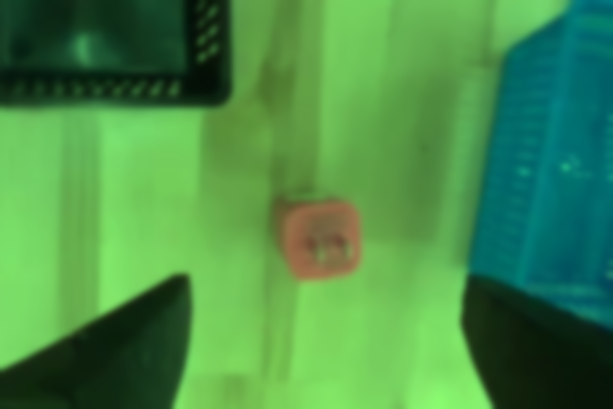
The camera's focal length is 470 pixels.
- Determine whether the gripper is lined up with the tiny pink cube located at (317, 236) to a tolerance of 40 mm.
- Yes
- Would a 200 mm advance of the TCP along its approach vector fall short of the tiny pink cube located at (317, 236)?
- No
